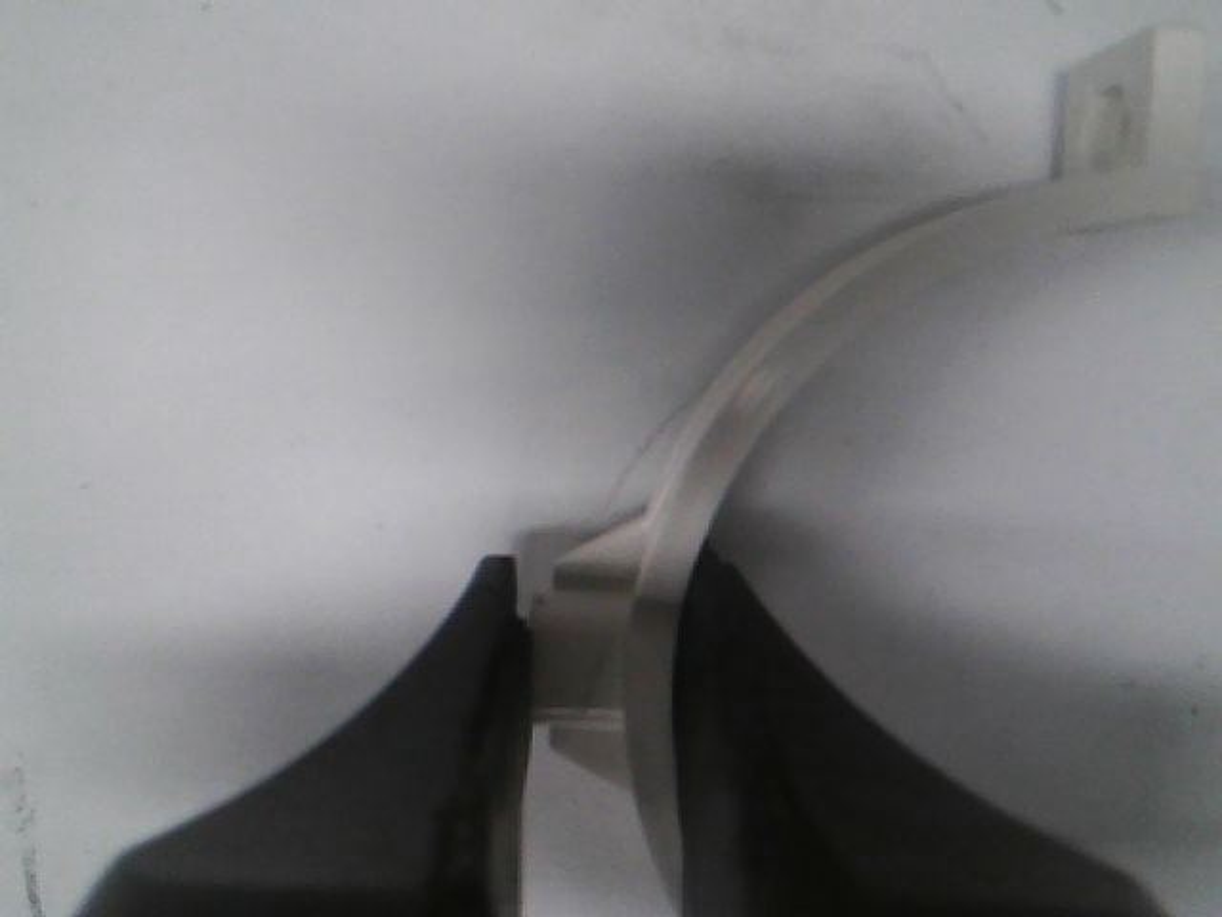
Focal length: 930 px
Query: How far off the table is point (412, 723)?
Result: 50 millimetres
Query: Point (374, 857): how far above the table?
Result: 72 millimetres
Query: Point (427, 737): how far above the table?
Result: 52 millimetres
